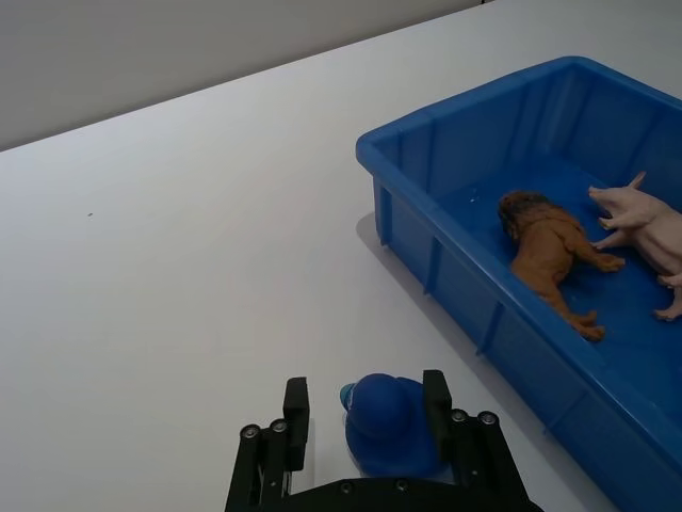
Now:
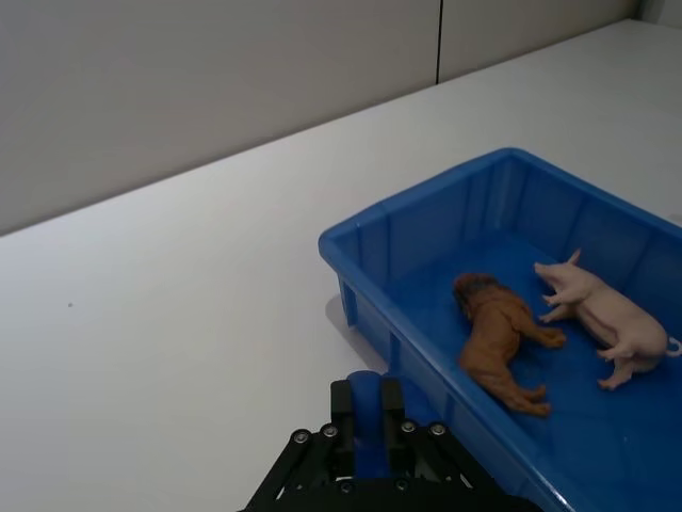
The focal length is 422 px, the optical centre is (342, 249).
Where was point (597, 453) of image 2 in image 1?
[650, 383]
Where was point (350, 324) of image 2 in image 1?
[383, 243]
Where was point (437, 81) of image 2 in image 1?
[483, 1]
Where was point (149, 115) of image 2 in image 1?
[171, 18]
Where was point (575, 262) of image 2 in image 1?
[638, 186]
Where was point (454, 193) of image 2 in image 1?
[507, 103]
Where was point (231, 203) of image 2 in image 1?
[258, 118]
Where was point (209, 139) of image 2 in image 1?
[235, 50]
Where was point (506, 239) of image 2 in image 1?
[556, 164]
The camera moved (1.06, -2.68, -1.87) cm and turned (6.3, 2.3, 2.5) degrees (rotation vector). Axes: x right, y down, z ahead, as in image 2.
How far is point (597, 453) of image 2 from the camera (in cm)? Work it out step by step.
Same point in image 1: (650, 383)
Lens distortion: small
Without the rotation = (650, 383) rotated by (-6.3, -2.3, -2.5) degrees = (643, 418)
Shift in x = 643 − 597 = 46 px
Pixels from centre = 643 − 342 = 301 px
Depth = (focal length × move right − pixels from centre × move ahead) ÷ shift = (422 × 1.06 − 301 × (-1.87)) ÷ 46 = (447.32 − (-562.87)) ÷ 46 = 1010.19 ÷ 46 = 22.0 cm
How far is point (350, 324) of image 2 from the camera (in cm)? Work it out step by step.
Same point in image 1: (383, 243)
Lens distortion: small
Without the rotation = (383, 243) rotated by (-6.3, -2.3, -2.5) degrees = (367, 288)
Shift in y = 288 − 324 = -36 px
Pixels from centre = 288 − 249 = 39 px
Depth = (focal length × move down − pixels from centre × move ahead) ÷ shift = (422 × (-2.68) − 39 × (-1.87)) ÷ (-36) = (-1130.96 − (-72.93)) ÷ (-36) = -1058.03 ÷ (-36) = 29.4 cm
